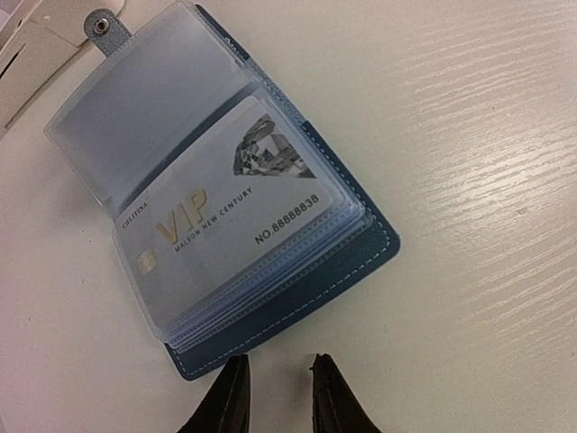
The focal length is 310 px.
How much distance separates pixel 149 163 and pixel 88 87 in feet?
0.162

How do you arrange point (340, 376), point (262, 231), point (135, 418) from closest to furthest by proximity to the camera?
point (340, 376) → point (262, 231) → point (135, 418)

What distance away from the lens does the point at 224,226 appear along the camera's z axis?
106 millimetres

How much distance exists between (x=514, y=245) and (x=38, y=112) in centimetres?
35.9

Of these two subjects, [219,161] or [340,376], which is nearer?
[340,376]

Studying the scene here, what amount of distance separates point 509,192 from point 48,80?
364mm

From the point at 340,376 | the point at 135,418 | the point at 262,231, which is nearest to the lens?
the point at 340,376

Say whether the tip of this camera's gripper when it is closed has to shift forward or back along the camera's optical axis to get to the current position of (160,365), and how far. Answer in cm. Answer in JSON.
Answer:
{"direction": "forward", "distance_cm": 3.3}

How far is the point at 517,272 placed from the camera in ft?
0.264

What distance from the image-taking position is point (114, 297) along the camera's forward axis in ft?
0.469

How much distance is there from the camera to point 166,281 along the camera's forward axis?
4.43 inches

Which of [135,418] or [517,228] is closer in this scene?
[517,228]

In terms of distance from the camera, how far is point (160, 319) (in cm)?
11.1

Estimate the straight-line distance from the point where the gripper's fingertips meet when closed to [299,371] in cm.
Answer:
1.4

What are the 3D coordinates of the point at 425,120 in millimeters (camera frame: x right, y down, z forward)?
(53, -33, 100)

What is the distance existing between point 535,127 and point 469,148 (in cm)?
3.0

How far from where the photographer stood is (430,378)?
3.38 inches

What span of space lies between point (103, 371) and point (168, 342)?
0.075 meters

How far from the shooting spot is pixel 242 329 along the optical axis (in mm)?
108

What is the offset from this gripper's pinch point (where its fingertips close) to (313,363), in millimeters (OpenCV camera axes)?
(12, 2, 9)

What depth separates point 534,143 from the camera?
83 mm

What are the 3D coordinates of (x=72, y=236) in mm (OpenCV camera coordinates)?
(-132, 16, 165)

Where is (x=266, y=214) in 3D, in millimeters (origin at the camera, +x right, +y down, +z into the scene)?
(-4, 1, 101)

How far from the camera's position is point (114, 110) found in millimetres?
121

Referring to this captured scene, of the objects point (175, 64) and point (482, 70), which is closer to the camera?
point (482, 70)

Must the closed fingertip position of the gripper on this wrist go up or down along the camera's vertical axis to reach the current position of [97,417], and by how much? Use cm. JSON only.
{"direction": "down", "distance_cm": 7.7}

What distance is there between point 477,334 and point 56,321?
0.779ft
